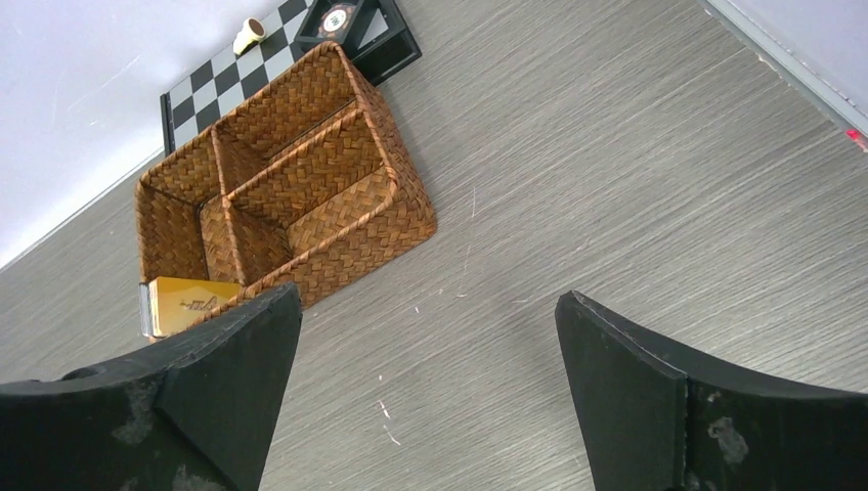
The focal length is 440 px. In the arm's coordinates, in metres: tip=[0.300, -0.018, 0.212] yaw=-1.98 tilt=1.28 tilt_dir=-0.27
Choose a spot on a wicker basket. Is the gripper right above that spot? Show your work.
Wicker basket: pixel (285, 202)
Going straight down, the gripper lands at: (547, 361)
Error right in the picture ≈ -0.225 m
Error up in the picture ≈ 0.152 m
Picture right, in the arm's axes = (cos(yaw), sin(yaw)) = (cos(-1.98), sin(-1.98)) = (-0.398, -0.917)
Picture up, in the arm's axes = (-sin(yaw), cos(yaw)) = (0.917, -0.398)
Move = error right * picture right + error up * picture up = -0.225 * (-0.398, -0.917) + 0.152 * (0.917, -0.398) = (0.229, 0.146) m
Goal = tip + move = (0.300, -0.018) + (0.229, 0.146) = (0.529, 0.128) m
Length of the move = sqrt(0.229^2 + 0.146^2) = 0.272 m
Lined up (within 0.02 m)? 0.272 >= 0.02, so no
